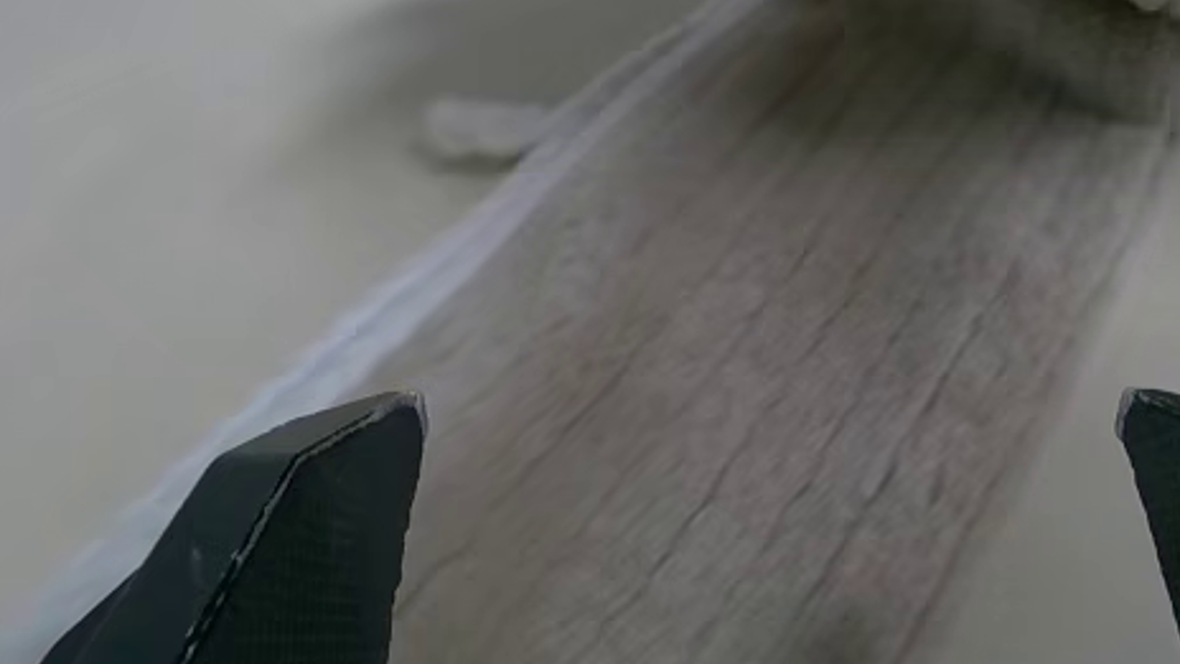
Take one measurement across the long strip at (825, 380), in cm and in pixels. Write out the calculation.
Actual span ~ 10.7 cm
Endpoints: (481, 208), (1020, 478)
Span in the image = sqrt((1020 - 481)**2 + (478 - 208)**2) = 603 px
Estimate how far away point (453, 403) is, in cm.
15.5
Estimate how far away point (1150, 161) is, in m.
0.202
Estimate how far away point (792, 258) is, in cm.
17.8
